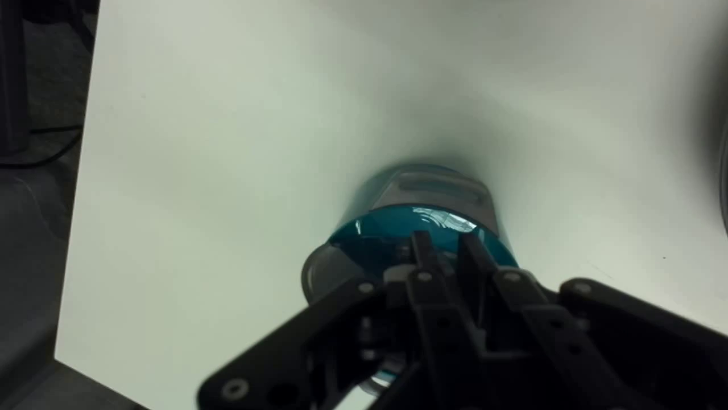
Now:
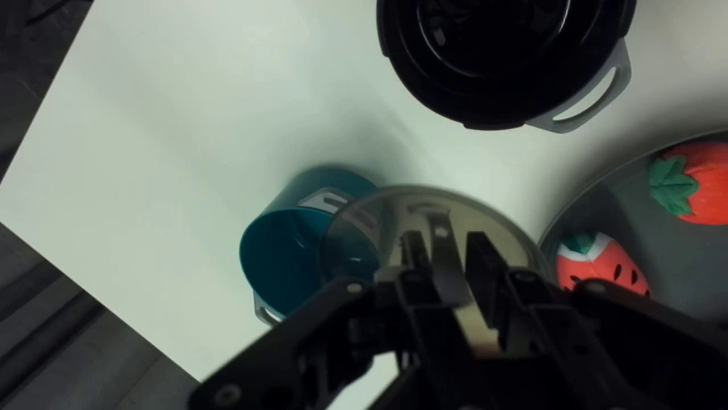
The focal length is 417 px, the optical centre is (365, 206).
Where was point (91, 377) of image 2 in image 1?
out of view
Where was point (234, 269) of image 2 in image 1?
hidden
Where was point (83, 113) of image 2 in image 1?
[117, 212]
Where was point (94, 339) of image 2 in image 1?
out of view
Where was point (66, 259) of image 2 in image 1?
[144, 387]
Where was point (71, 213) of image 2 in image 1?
[135, 332]
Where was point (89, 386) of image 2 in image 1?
out of view
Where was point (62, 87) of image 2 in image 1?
[89, 192]
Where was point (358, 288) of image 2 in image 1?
on the gripper
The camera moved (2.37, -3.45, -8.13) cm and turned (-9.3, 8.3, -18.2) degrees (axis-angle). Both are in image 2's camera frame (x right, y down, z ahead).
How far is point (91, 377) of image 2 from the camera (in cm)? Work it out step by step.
Same point in image 1: out of view, so can't triangulate
Depth by eye: about 97.2 cm
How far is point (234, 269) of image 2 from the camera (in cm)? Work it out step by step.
Same point in image 1: hidden, so can't triangulate
Depth by eye: about 45.8 cm
